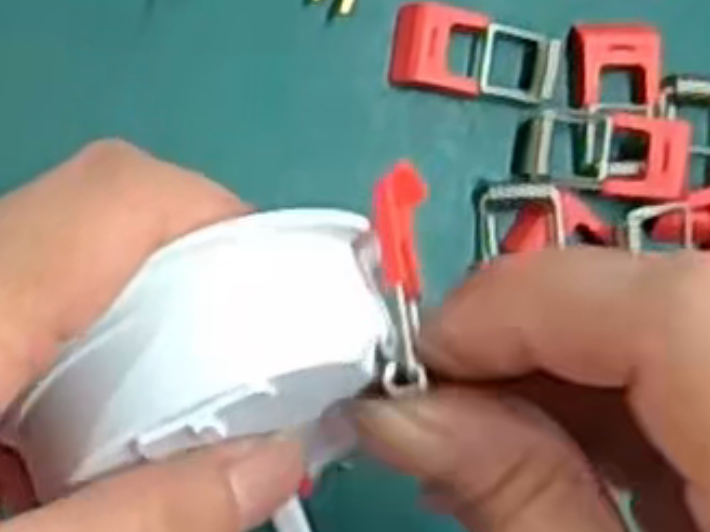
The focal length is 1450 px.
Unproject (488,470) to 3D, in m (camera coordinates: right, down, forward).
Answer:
(0.020, 0.031, 0.226)

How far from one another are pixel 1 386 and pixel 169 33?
0.472 ft

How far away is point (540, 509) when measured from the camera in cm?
22.5

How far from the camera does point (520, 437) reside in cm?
22.7

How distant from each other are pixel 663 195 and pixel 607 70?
3.1cm

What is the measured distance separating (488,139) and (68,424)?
0.150 metres

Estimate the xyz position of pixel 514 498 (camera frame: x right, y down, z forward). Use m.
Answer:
(0.024, 0.036, 0.226)

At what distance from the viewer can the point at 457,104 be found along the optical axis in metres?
0.334

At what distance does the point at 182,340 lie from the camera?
0.209m

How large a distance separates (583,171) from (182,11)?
0.097m

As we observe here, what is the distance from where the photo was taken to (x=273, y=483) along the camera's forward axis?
0.227 meters

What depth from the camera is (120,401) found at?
8.19 inches

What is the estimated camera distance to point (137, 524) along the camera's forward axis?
0.206m

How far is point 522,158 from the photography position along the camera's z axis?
335mm

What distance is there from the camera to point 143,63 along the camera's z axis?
0.316 m

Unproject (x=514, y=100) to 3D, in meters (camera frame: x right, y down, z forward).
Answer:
(0.034, -0.037, 0.336)

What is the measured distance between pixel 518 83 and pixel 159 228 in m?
0.155

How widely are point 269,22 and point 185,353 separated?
0.430 feet
